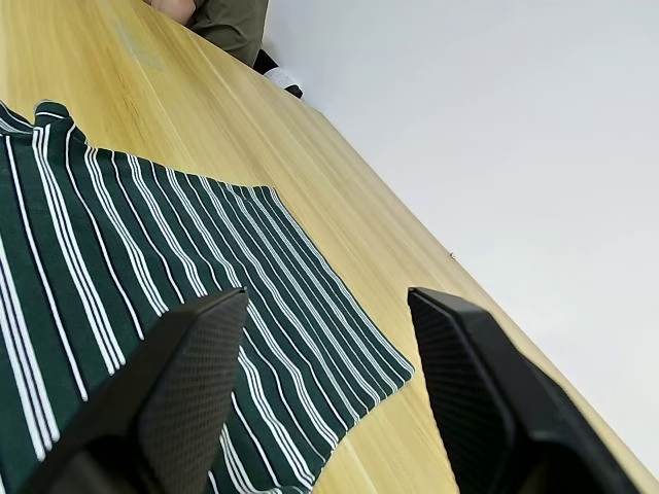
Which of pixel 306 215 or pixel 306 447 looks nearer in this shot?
pixel 306 447

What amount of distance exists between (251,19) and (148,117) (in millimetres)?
753

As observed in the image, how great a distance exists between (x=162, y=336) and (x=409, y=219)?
0.711 m

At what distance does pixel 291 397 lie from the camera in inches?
8.43

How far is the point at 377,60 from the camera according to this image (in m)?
0.852

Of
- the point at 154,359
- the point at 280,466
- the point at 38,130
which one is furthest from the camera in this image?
the point at 38,130

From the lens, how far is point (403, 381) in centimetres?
30.0

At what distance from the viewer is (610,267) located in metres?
0.557

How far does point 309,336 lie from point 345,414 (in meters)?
0.068

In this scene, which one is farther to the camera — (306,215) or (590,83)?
(590,83)

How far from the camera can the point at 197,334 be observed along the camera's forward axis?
0.230 ft

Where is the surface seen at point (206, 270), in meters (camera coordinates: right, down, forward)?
(-0.100, 0.003, 0.253)

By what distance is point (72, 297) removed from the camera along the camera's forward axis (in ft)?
0.573

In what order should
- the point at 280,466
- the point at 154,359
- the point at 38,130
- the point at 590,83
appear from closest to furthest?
the point at 154,359 < the point at 280,466 < the point at 38,130 < the point at 590,83

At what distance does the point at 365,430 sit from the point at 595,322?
577 mm

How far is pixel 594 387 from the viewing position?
22.70 inches

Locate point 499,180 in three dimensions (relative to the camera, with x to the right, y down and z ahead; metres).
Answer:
(0.366, -0.184, 0.673)

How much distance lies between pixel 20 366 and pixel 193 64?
0.615 metres

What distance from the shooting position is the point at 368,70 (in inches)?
34.28

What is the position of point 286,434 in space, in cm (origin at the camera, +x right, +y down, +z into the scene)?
(-2.6, 10.4, 19.3)

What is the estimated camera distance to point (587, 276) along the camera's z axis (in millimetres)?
581

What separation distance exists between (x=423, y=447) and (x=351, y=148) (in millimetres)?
794

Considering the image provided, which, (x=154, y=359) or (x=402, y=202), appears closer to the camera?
(x=154, y=359)
